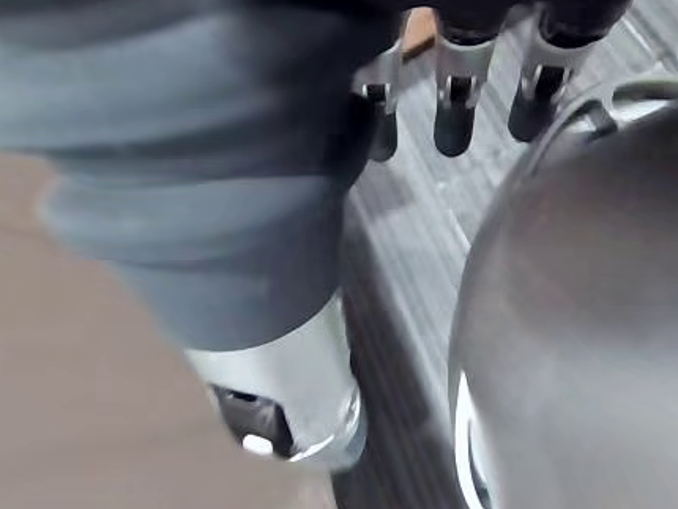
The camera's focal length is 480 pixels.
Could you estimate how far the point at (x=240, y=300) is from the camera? 0.079 metres
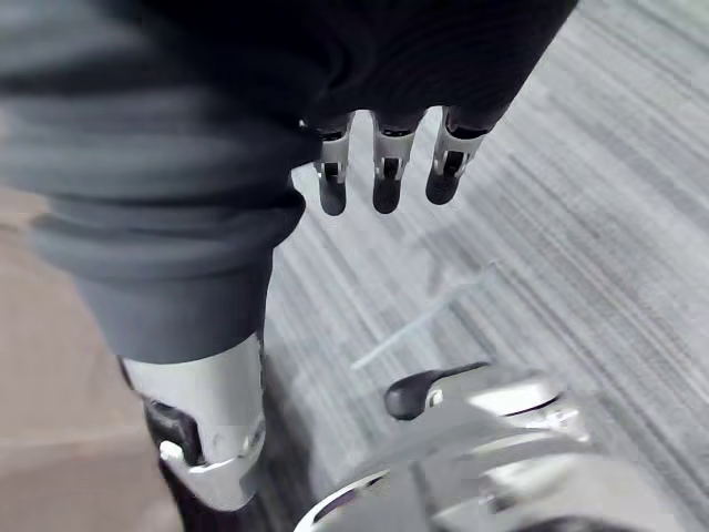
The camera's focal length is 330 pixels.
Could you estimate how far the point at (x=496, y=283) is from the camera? 0.572 metres
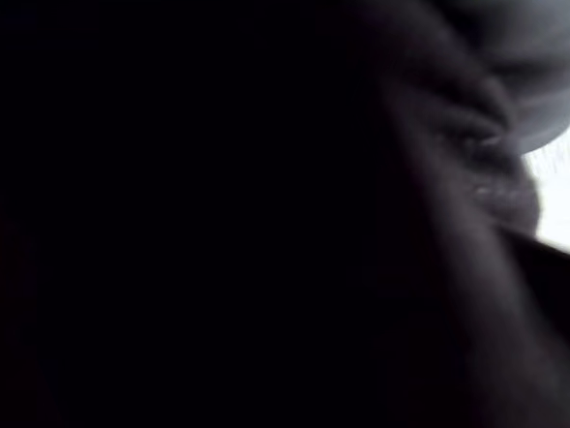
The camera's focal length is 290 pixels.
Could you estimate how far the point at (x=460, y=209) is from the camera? 0.050 metres
